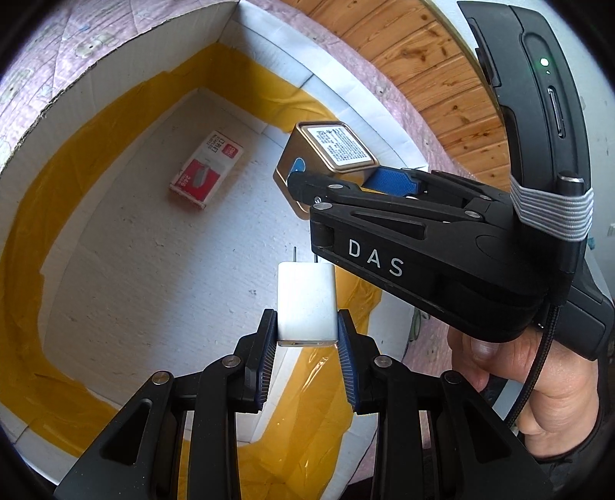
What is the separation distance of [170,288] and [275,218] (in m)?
0.12

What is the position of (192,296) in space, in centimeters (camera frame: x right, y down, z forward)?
(-9.2, 3.4, 17.8)

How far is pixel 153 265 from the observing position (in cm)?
16.2

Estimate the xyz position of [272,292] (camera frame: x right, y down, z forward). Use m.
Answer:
(-0.030, 0.035, 0.219)

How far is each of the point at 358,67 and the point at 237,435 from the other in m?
0.62

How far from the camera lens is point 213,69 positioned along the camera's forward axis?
159 millimetres

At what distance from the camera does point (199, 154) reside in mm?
176

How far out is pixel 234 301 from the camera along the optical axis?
0.20 meters

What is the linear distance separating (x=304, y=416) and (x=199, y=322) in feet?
0.38

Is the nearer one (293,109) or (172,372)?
(172,372)

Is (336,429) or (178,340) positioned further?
(178,340)

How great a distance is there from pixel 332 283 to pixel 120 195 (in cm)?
18.0

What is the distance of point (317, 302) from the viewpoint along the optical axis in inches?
4.53

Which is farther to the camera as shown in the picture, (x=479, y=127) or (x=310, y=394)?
(x=479, y=127)

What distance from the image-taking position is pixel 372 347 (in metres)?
0.09

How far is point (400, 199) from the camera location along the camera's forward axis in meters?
0.09

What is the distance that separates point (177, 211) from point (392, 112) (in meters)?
0.45

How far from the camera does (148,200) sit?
16.3 cm

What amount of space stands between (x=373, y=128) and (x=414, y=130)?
15.03 inches

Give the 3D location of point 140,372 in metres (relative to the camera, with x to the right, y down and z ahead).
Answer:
(-0.134, 0.095, 0.142)

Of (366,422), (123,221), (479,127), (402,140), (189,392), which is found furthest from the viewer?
(479,127)

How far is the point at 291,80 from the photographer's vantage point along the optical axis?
0.16 meters

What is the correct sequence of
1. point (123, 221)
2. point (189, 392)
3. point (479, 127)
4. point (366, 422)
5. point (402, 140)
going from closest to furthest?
point (189, 392) < point (366, 422) < point (123, 221) < point (402, 140) < point (479, 127)
